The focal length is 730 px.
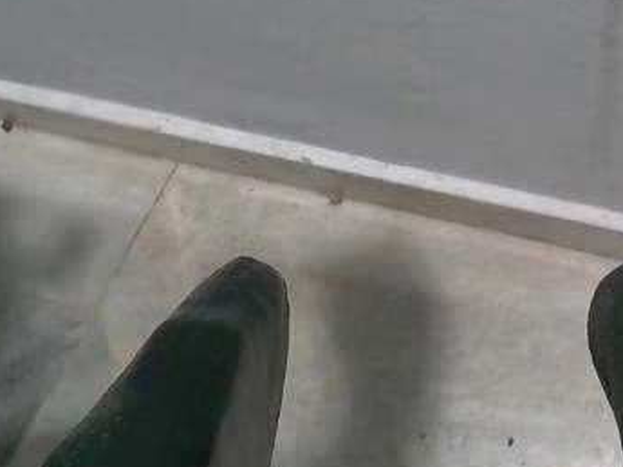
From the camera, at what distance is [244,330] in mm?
78

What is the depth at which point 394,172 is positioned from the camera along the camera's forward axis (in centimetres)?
64.4

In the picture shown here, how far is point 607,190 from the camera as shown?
54.1cm

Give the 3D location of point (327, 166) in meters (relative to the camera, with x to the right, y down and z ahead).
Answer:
(0.016, -0.059, 0.661)

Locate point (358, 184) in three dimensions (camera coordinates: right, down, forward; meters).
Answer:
(0.044, -0.045, 0.677)

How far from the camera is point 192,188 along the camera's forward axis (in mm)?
762

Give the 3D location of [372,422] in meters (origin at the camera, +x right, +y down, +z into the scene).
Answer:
(0.057, 0.175, 0.669)

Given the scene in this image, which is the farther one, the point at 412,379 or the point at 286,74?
the point at 412,379

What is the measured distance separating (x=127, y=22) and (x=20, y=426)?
43.2cm

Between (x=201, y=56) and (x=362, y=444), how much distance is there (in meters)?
0.367

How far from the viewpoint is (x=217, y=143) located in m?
0.694

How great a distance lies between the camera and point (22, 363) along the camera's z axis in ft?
2.517

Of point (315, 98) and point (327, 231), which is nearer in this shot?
point (315, 98)

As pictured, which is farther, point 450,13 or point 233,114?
point 233,114

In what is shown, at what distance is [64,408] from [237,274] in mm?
708

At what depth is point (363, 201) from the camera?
2.349 ft

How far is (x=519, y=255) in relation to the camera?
66.3 cm

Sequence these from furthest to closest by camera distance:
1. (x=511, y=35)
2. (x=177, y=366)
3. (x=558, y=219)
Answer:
(x=558, y=219) > (x=511, y=35) > (x=177, y=366)

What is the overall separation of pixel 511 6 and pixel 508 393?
384 millimetres

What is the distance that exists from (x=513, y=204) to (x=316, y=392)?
25.2 centimetres

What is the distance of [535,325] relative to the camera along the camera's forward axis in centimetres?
64.6

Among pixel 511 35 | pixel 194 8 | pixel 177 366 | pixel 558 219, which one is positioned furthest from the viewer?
pixel 558 219

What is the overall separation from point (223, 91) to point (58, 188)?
293 millimetres
